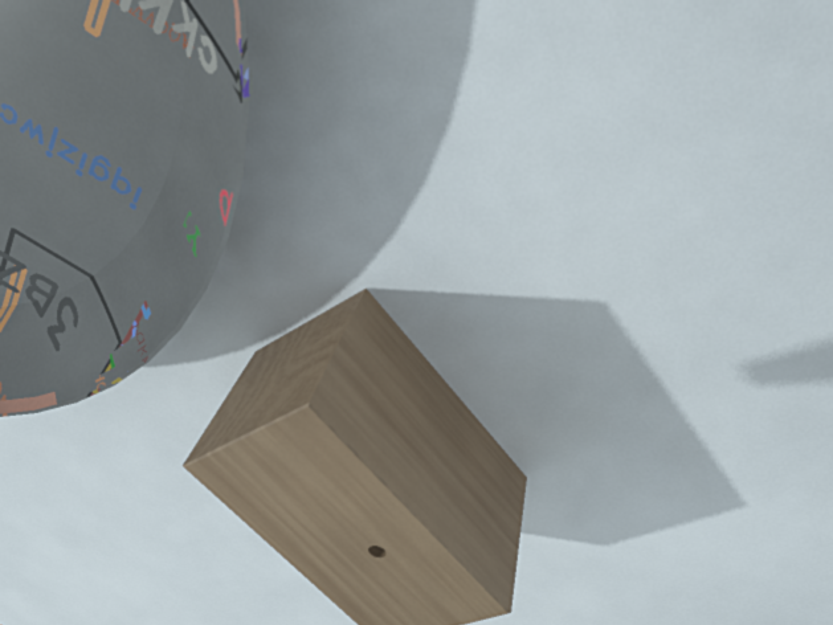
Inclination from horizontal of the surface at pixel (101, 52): 0°
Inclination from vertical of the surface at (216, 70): 47°
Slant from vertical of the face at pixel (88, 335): 47°
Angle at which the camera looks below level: 53°
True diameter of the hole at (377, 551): 0.5 cm
